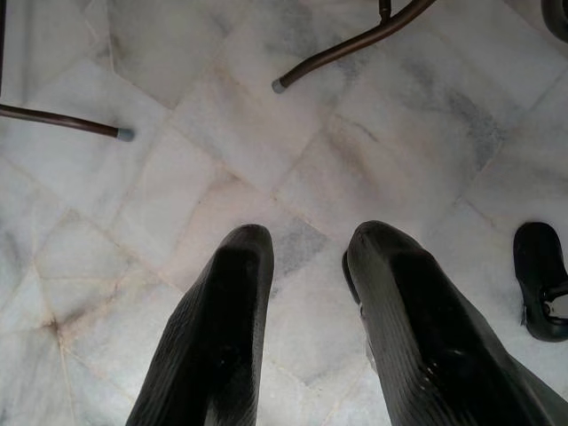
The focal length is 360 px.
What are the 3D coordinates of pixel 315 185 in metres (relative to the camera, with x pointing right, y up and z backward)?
(0.052, 0.052, -0.684)

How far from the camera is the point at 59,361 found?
0.748 metres

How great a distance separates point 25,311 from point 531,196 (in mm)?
1027

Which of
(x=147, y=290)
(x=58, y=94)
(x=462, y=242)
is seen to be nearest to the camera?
(x=462, y=242)

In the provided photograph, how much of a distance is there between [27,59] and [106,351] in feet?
2.301

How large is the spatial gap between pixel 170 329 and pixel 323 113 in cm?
66.8

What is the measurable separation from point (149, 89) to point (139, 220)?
28.3cm

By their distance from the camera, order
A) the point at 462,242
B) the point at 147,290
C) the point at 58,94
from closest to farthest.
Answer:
the point at 462,242 → the point at 147,290 → the point at 58,94

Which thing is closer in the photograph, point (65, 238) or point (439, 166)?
point (439, 166)

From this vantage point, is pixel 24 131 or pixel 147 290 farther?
pixel 24 131

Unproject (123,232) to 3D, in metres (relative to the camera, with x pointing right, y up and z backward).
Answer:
(-0.339, -0.040, -0.742)

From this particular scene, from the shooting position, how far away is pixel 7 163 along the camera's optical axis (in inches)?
32.33

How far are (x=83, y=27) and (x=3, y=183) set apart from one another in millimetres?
404

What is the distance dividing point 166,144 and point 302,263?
0.370m

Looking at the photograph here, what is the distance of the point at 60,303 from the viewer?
29.75 inches

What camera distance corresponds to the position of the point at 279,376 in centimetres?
66.7

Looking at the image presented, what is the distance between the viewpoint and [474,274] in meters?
0.636

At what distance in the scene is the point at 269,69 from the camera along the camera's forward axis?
0.718 metres

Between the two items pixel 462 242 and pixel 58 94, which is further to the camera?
pixel 58 94

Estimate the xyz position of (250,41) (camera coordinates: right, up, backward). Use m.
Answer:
(-0.076, 0.351, -0.733)

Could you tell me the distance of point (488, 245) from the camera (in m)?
0.635

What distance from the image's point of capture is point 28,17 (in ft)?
2.813

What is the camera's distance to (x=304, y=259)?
676 millimetres
